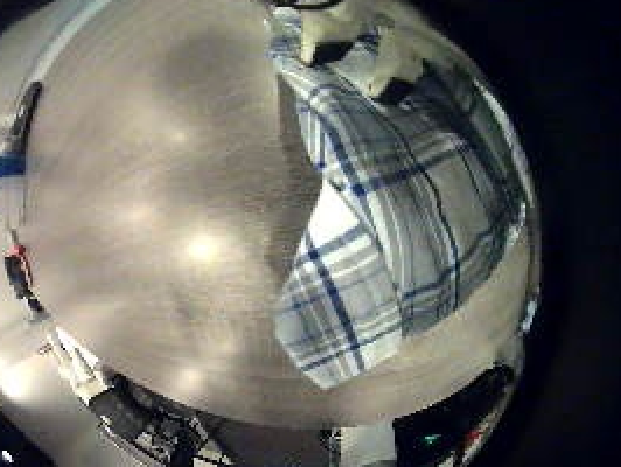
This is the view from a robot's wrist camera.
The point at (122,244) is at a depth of 0.094 m.
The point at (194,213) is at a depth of 0.098 m.
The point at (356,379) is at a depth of 0.124 m.
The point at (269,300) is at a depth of 0.109 m.
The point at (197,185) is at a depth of 0.097 m.
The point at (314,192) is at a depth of 0.104 m.
